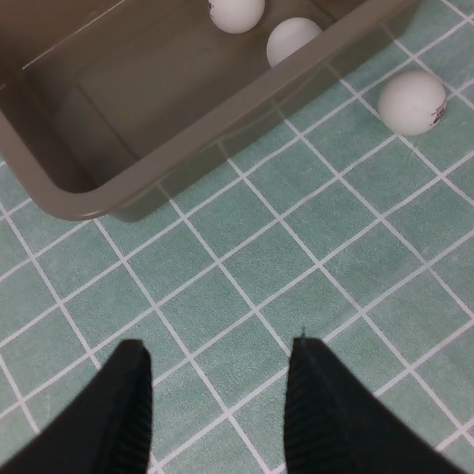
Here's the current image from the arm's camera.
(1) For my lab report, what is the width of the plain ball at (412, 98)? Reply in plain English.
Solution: In reality, the plain ball at (412, 98) is 4cm wide.
